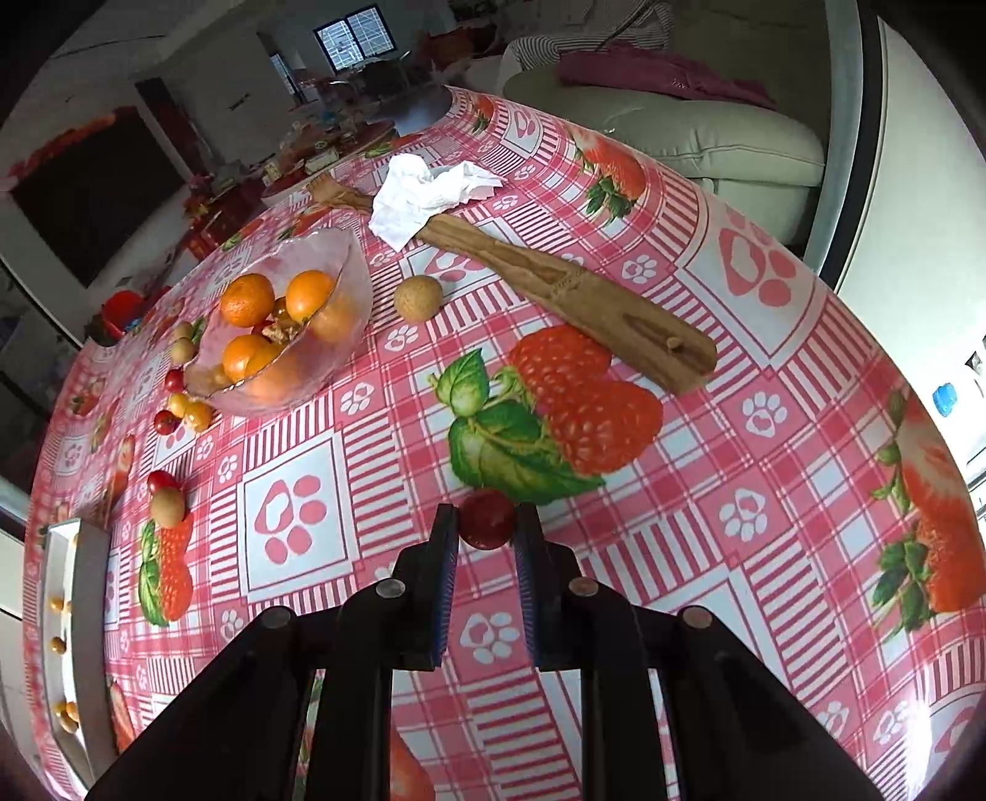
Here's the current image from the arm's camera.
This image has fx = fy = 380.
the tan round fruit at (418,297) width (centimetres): 2.6
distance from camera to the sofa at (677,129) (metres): 0.387
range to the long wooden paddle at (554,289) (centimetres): 17.0
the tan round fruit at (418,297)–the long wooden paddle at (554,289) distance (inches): 2.7
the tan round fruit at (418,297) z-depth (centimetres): 18.2
